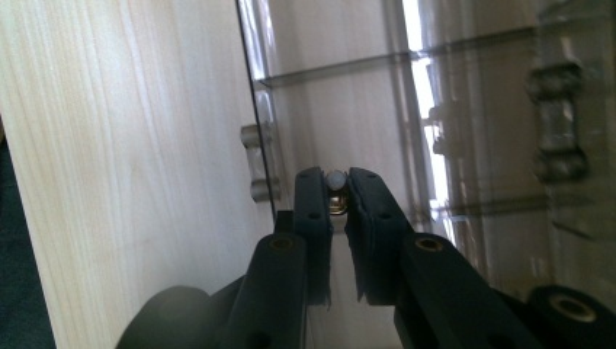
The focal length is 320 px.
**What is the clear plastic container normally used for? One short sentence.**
It is used for storing and organizing things.

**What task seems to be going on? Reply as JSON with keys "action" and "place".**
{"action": "gripping a small metallic item", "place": "over a clear plastic container"}

**What distance is the spot at (252, 87) from the camera at? (in inches) Just the number.**
6.1

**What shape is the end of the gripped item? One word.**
Round

